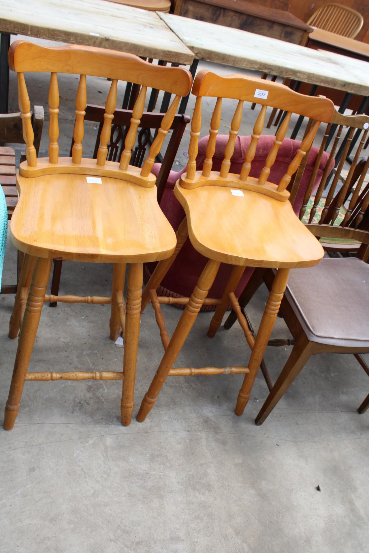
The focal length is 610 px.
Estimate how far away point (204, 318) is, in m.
2.097
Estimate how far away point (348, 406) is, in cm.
191.3
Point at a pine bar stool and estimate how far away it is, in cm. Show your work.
Position in the image: (87, 207)
Endpoints: (73, 378), (101, 49)
Apparent size = √((101 − 73)² + (378 − 49)²) = 330 px
Real size ≈ 76.8 cm
Depth = focal length × real size ÷ apparent size = 610 × 76.8 ÷ 330 = 142.0 cm
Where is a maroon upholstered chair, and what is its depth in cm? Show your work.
Position in the image: (176, 212)
Endpoints: (159, 293), (285, 139)
Apparent size = √((285 − 159)² + (293 − 139)²) = 199 px
Real size ≈ 60.2 cm
Depth = focal length × real size ÷ apparent size = 610 × 60.2 ÷ 199 = 184.5 cm
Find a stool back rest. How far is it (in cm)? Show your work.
Position in the image: (93, 68)
Endpoints: (19, 83), (176, 106)
Apparent size = √((176 − 19)² + (106 − 83)²) = 159 px
Real size ≈ 36.9 cm
Depth = focal length × real size ÷ apparent size = 610 × 36.9 ÷ 159 = 141.6 cm
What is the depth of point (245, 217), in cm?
155.0
